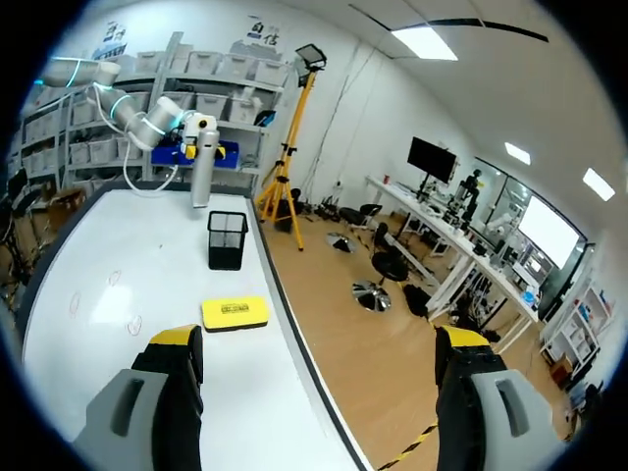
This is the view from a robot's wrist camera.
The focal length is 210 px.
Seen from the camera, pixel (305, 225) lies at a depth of 2.5 m.
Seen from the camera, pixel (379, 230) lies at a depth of 1.5 m.
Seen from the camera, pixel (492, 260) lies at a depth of 1.3 m.
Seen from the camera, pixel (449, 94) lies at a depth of 2.3 m.
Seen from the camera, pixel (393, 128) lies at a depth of 2.8 m.
